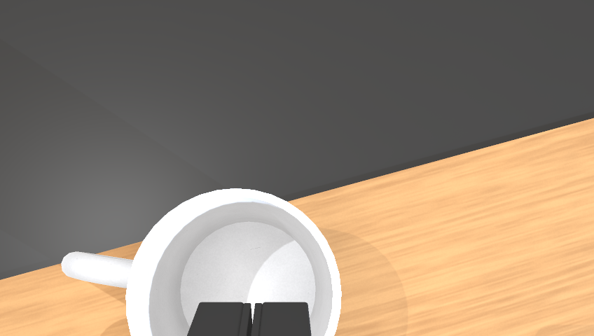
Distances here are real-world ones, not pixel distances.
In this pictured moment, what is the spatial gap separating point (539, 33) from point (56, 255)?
29.1 centimetres

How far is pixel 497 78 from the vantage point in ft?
0.996

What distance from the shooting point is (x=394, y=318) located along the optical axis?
0.896 ft

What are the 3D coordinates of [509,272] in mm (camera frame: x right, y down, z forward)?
(110, 54, 280)

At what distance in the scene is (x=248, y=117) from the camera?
294 millimetres

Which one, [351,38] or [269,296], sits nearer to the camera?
[269,296]

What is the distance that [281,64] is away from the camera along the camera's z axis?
0.987 ft

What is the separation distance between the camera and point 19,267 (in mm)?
274

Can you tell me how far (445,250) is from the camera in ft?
0.921

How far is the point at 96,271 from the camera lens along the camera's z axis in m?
0.195

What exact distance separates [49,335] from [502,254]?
0.233 meters

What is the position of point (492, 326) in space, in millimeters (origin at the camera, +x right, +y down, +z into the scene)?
(99, 81, 274)

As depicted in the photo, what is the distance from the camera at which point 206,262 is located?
272 mm

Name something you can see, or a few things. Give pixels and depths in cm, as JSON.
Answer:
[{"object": "mug", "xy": [220, 263], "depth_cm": 27.2}]

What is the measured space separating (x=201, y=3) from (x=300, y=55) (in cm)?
6.4

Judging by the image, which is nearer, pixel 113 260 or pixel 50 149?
pixel 113 260

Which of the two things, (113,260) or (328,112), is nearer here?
(113,260)

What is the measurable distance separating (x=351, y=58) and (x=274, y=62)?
0.044 m
